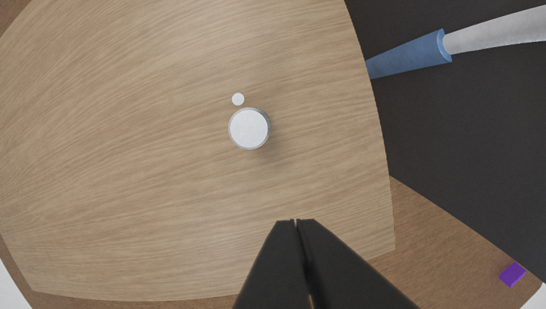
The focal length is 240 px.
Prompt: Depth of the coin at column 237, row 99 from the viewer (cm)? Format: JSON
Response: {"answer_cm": 46.5}

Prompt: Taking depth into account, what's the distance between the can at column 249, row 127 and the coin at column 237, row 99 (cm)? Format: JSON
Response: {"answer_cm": 13.4}

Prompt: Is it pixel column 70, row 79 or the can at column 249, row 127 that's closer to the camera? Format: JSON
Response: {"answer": "can at column 249, row 127"}

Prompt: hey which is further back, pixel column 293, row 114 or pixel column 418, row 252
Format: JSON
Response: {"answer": "pixel column 418, row 252"}

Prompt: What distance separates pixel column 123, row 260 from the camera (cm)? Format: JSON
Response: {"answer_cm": 54.8}

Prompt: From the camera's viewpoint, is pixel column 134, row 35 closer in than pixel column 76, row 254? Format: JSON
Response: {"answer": true}

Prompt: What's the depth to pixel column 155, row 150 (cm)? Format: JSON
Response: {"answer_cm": 48.5}

